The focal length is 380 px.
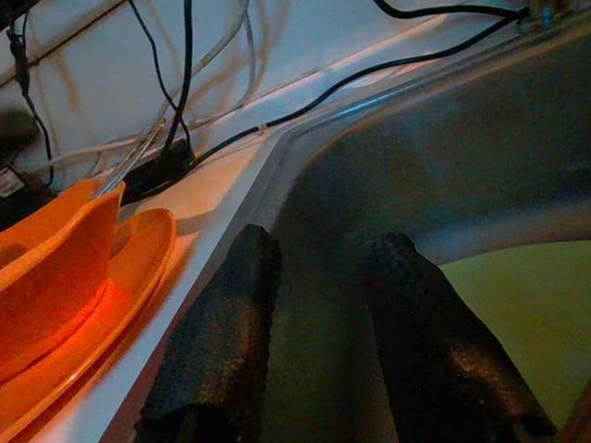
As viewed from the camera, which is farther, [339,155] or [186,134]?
[186,134]

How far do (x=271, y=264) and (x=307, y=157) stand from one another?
230mm

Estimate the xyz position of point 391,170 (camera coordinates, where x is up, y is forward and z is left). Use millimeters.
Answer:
(41, 335, -86)

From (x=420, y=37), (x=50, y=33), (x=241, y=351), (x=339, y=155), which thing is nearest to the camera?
(x=241, y=351)

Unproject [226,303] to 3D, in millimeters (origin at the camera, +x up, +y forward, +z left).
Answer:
(-16, 67, 13)

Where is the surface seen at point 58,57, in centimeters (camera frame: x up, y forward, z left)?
(20.2, 46.7, 30.6)

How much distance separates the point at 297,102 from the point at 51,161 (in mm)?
395

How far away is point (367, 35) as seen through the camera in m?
0.40

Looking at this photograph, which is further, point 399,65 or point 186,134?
point 186,134

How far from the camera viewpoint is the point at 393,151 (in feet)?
1.09

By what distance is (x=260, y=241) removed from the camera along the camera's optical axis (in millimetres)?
94

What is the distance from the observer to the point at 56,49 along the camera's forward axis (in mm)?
460

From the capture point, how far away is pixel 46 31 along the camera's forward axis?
17.21 inches

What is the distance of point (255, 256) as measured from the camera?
0.09 metres

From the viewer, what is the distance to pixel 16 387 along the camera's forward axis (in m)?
0.18

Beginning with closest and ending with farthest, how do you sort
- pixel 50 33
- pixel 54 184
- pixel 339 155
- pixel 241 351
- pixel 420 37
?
1. pixel 241 351
2. pixel 339 155
3. pixel 420 37
4. pixel 50 33
5. pixel 54 184

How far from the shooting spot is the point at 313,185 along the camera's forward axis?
298mm

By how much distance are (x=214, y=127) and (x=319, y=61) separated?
0.16 meters

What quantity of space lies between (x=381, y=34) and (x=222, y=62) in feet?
0.61

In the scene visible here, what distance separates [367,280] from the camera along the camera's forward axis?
0.308 feet

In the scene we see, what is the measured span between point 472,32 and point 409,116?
0.404 ft

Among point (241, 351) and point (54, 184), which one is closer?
point (241, 351)

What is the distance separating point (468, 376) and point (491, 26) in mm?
389
